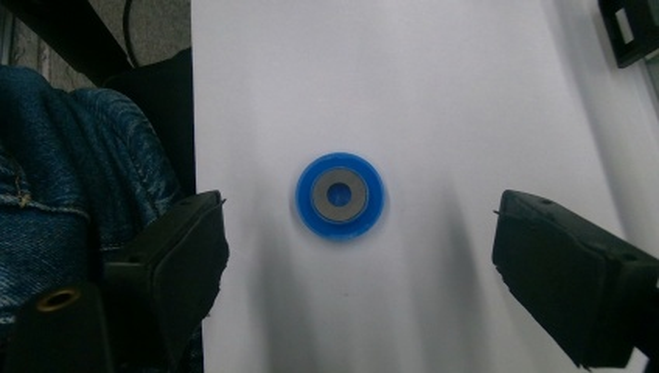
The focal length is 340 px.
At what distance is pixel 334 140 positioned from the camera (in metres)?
0.12

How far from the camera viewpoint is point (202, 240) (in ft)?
0.26

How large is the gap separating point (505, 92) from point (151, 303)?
0.12 meters

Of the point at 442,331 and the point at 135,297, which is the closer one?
the point at 135,297

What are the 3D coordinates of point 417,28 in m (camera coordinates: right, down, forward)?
(0.033, -0.060, 0.126)

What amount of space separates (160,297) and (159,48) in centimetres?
104.6

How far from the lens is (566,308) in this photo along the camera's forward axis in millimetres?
68

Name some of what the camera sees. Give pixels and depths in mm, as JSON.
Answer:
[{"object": "denim sleeve", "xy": [70, 156], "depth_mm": 174}, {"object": "disc", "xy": [339, 195], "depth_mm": 109}]

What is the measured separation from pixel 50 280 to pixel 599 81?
0.654ft

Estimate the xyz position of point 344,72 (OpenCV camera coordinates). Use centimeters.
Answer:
(0.6, -4.3, 12.5)

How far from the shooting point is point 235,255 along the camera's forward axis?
0.377 ft

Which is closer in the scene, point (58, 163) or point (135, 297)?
point (135, 297)

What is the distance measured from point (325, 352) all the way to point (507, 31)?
129mm

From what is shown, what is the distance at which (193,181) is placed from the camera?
0.23 m

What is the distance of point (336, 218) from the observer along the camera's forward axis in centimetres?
10.7

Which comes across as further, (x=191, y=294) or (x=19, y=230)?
(x=19, y=230)

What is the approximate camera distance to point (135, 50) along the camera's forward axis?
36.63 inches

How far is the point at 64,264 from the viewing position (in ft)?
0.39
